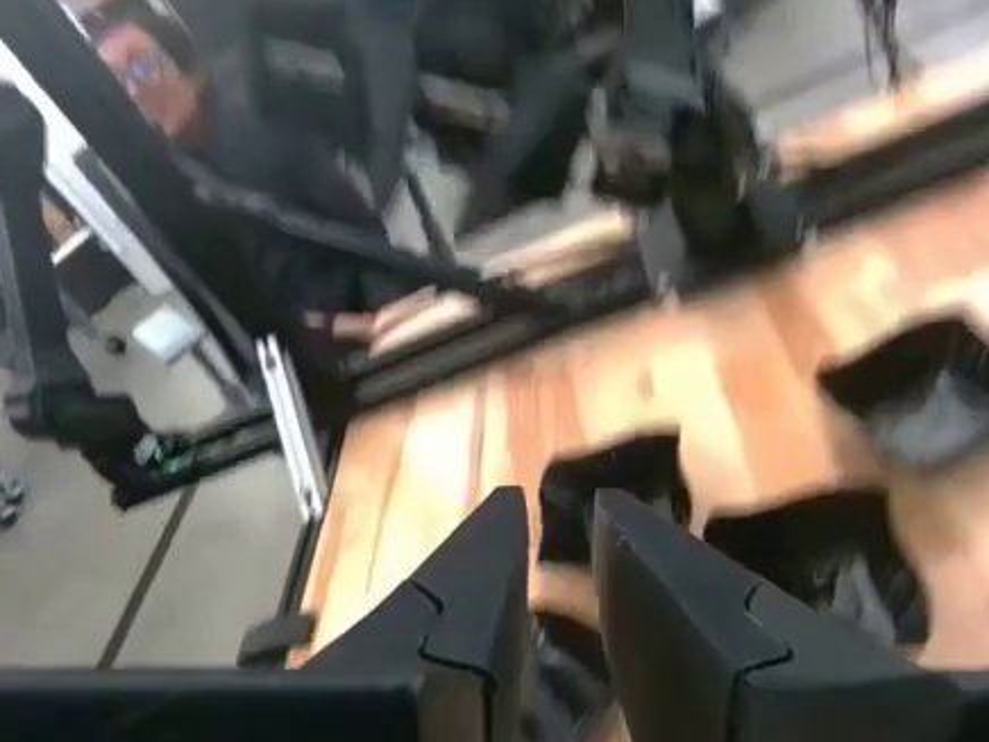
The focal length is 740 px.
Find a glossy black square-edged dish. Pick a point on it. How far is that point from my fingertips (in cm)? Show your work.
Where the fingertips would meet: pixel (561, 516), depth ≈ 10.9 cm
Glossy black square-edged dish: pixel (940, 391), depth ≈ 38.7 cm
Forward = object depth − fingertip depth = 38.7 − 10.9 = 27.8 cm
Right of the fingertips ≈ 22.7 cm
Down from the fingertips ≈ -1.8 cm
Straight-line distance = √(forward² + right² + down²) = √(27.8² + 22.7² + (-1.8)²) = 35.9 cm
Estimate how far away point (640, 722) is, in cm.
8.6
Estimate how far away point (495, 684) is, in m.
0.066
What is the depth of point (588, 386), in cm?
55.3
